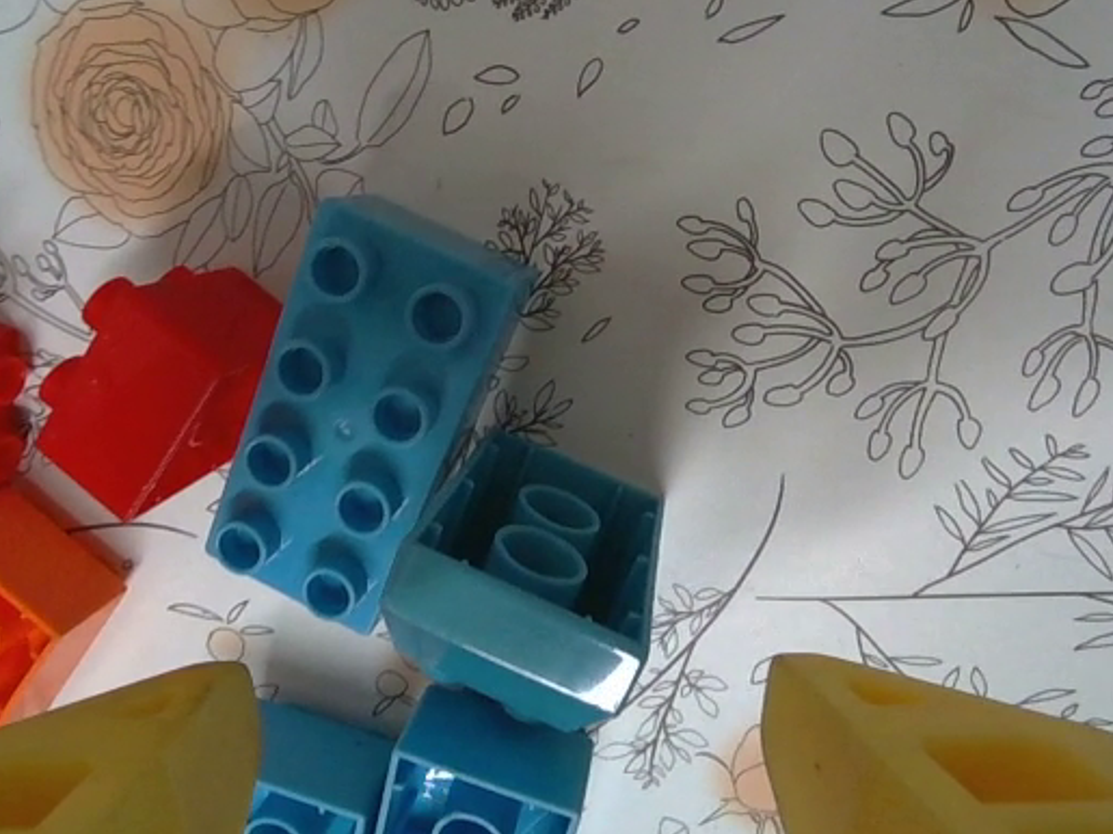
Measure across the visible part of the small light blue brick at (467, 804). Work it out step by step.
Physical size ≈ 3.1 cm
Edge pixels: (388, 786), (575, 829)
Size in pixels = √((575 − 388)² + (829 − 786)²) = 192 px
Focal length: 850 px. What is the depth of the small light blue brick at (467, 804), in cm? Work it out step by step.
Depth = focal length × physical size ÷ size in pixels = 850 × 3.1 ÷ 192 = 13.7 cm
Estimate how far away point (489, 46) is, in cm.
13.0
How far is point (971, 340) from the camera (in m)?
0.124
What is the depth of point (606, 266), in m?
0.134
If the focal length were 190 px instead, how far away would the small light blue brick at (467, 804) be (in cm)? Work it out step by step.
Depth = focal length × physical size ÷ size in pixels = 190 × 3.1 ÷ 192 = 3.1 cm
